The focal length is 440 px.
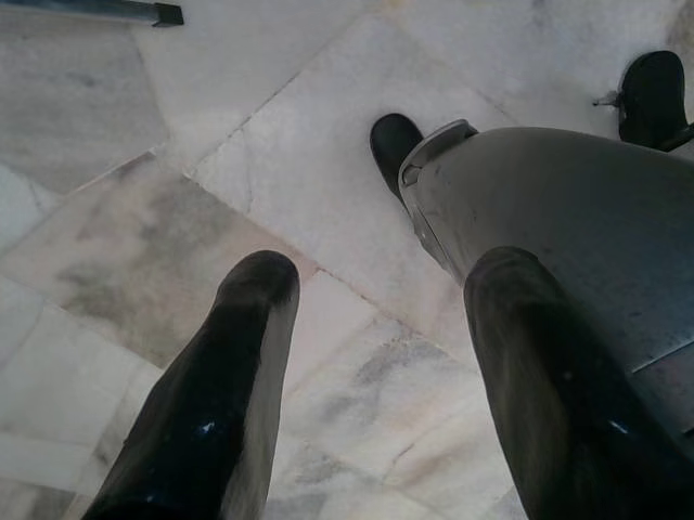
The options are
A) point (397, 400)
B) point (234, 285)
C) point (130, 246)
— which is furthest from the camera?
point (397, 400)

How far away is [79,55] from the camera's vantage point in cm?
52.4

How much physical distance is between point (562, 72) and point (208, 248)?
0.513 metres

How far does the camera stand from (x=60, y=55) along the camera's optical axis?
0.524m

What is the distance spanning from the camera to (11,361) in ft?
2.216

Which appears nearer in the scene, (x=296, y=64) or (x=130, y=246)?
(x=296, y=64)

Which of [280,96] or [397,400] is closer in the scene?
[280,96]

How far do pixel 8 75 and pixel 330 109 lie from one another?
0.403 metres

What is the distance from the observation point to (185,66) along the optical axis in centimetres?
52.9

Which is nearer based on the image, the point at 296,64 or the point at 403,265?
the point at 296,64

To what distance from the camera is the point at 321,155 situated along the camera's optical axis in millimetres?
568

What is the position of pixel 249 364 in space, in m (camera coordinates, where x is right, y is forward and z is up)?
(-0.015, 0.063, -0.015)

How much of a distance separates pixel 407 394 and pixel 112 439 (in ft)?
1.637

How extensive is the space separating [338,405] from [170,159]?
17.23 inches

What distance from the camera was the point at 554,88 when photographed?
0.543m

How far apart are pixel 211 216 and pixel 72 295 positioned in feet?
0.813

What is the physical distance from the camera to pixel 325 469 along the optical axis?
2.383 ft

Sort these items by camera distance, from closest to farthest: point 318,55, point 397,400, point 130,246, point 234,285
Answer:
point 234,285 < point 318,55 < point 130,246 < point 397,400

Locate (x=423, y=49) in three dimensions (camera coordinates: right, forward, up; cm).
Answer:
(8.9, 53.0, 26.0)

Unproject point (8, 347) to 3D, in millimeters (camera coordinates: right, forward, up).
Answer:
(-533, 665, -134)

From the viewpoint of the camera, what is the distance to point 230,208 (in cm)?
58.5

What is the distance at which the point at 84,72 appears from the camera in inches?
20.86

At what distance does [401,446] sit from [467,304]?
68.4 cm
